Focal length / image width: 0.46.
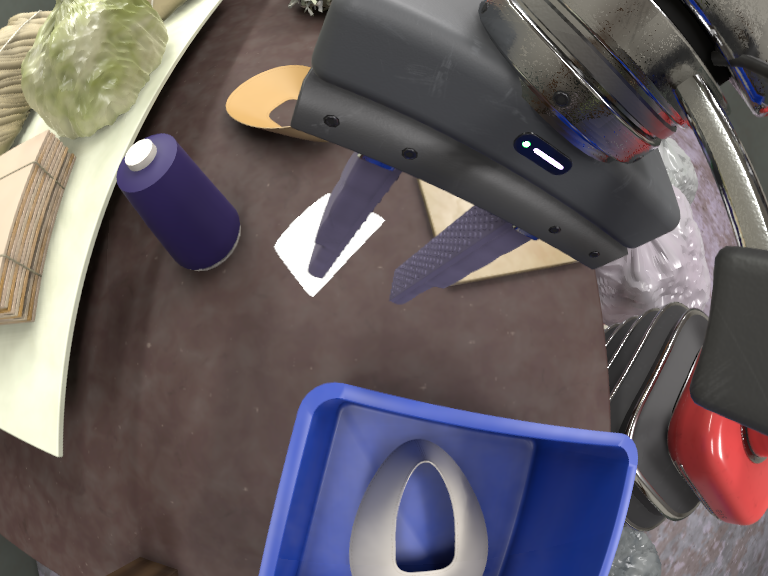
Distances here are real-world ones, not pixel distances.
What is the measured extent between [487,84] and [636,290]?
4.001ft

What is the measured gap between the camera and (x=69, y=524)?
32.5cm

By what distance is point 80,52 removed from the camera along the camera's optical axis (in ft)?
0.95

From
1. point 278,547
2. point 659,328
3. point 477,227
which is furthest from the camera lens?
point 659,328

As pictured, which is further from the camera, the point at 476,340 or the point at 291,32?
the point at 291,32

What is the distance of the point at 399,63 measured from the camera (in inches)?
2.69

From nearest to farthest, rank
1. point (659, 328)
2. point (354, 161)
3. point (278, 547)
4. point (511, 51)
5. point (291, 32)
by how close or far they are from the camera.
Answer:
point (511, 51) → point (354, 161) → point (278, 547) → point (659, 328) → point (291, 32)

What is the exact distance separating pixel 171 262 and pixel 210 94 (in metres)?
0.39

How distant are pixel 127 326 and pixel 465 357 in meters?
0.51

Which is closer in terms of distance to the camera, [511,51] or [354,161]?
[511,51]

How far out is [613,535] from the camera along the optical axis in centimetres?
20.9

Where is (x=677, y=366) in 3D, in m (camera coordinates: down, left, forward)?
(0.149, -0.556, 0.495)

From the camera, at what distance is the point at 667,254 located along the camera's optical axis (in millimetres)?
911

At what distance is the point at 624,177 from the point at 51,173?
25.07 inches

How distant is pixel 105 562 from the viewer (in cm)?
31.4

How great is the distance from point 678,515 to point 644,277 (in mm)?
772

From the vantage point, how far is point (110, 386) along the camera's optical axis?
16.29 inches

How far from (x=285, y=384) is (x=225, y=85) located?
0.62 m

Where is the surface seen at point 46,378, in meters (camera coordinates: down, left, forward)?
(0.114, 0.424, 0.289)

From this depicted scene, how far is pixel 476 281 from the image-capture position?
49.4cm

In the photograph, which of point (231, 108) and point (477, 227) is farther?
point (231, 108)

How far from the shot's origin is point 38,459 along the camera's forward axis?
0.35 meters

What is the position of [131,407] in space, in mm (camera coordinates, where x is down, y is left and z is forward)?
(176, 372, 408)
